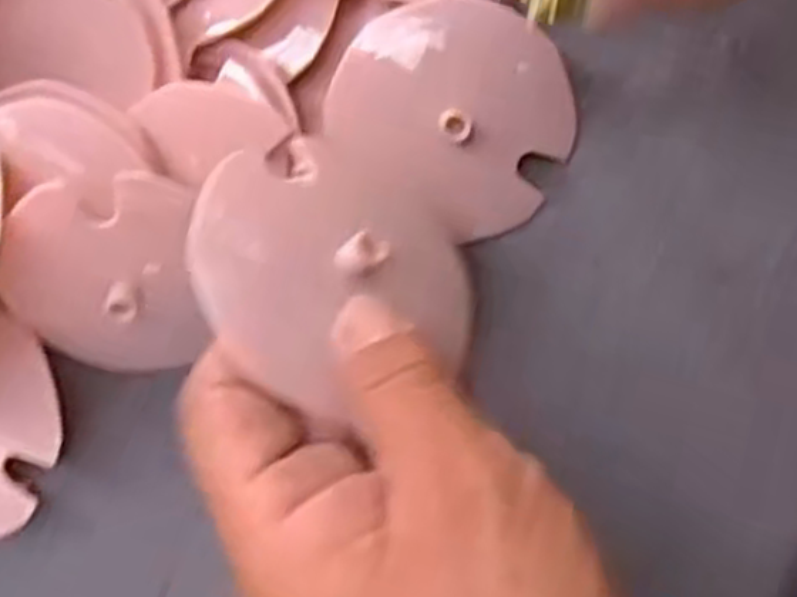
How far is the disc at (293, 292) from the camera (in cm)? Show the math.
Endpoints: (327, 143), (327, 433)
Physical span ~ 7.1 cm
Apparent span = 433 - 143 = 290 px
Focal length ~ 1070 px
Depth = focal length * physical span / apparent span = 1070 * 7.1 / 290 = 26.2 cm
